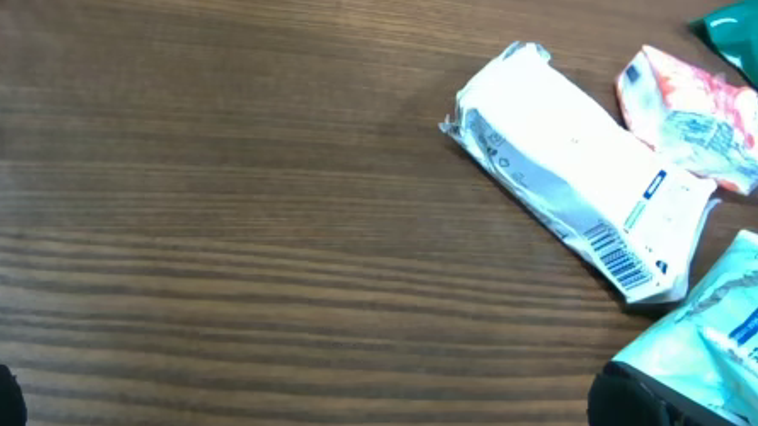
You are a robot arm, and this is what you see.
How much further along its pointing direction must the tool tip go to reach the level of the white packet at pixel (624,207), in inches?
5.5 in or so.
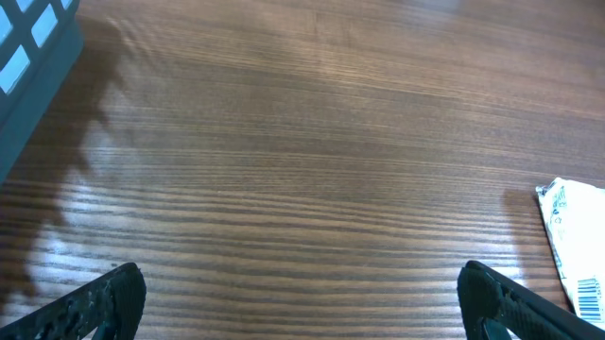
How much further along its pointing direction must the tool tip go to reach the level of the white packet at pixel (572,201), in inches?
5.4 in or so.
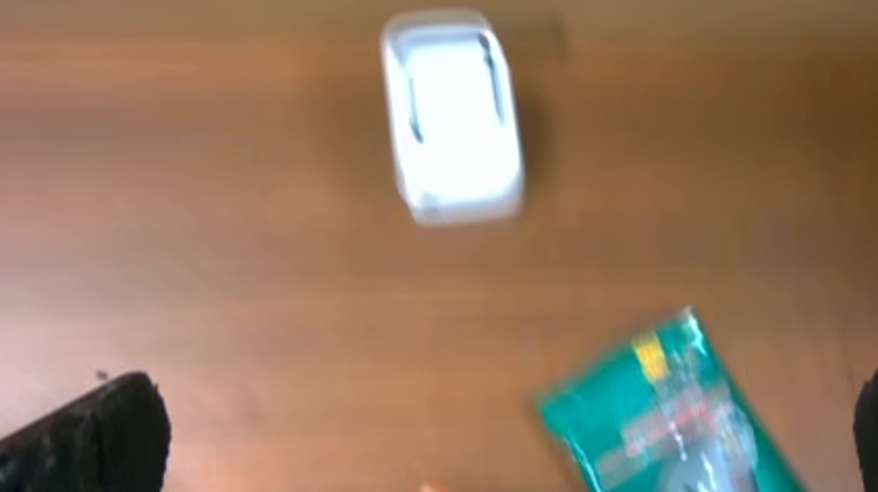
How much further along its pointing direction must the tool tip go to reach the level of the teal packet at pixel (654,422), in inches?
10.7 in or so.
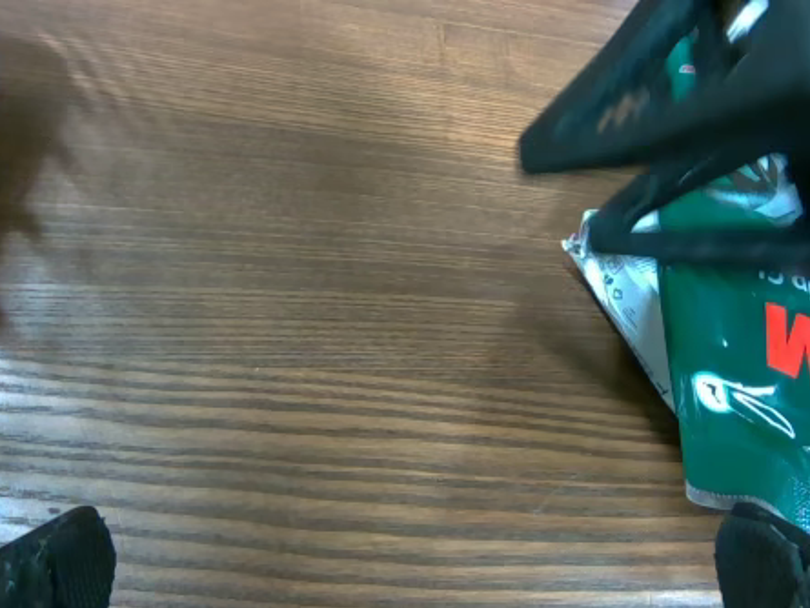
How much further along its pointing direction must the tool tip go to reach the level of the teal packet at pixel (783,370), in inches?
4.3 in or so.
